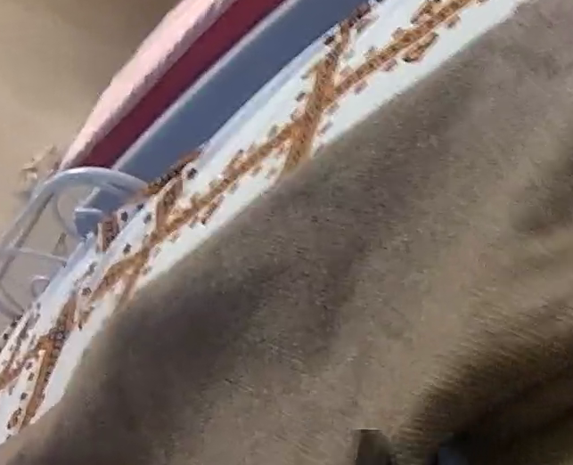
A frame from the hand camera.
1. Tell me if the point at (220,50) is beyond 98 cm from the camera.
Yes.
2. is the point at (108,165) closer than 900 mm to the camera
No.
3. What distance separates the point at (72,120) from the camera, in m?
About 3.226 m.
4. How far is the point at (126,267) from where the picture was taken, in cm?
About 59.1 cm.
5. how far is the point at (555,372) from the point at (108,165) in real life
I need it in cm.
About 146.5 cm.
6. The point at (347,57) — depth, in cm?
About 48.8 cm.
